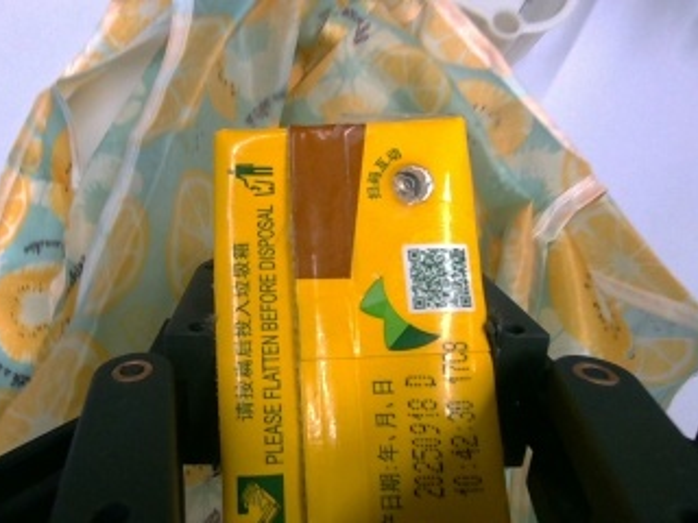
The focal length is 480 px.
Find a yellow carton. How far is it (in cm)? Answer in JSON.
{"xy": [358, 408], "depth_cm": 7.2}
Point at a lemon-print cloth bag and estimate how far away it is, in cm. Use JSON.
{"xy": [190, 68], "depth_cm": 14.7}
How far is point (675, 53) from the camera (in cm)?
25.8
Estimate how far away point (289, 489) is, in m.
0.07
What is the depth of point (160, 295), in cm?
14.4
